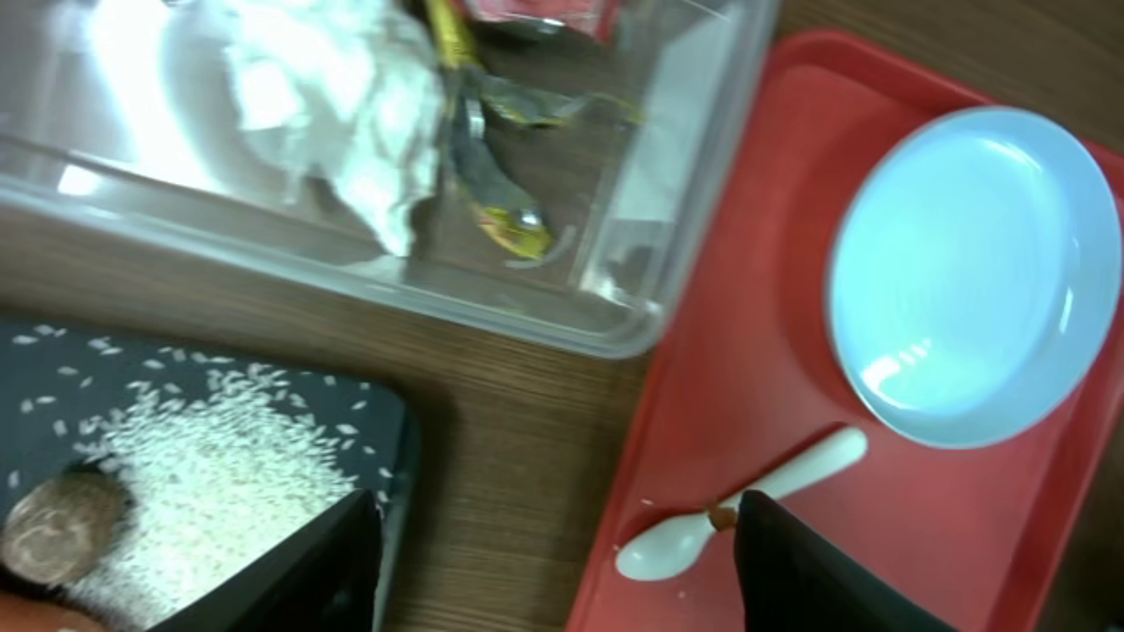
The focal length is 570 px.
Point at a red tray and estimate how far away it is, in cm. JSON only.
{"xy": [951, 518], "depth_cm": 35.1}
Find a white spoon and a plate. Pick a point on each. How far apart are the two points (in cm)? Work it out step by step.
White spoon: at (661, 552), depth ≈ 31.2 cm
Plate: at (973, 269), depth ≈ 32.6 cm
Gap in the image plane ≈ 24.1 cm
Depth gap = 32.6 - 31.2 = 1.4 cm
Distance = √(gap in the image plane² + depth gap²) = √(24.1² + 1.4²) = 24.1 cm
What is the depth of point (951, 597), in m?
0.360
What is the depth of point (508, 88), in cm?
23.0
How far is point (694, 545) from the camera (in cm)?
31.6
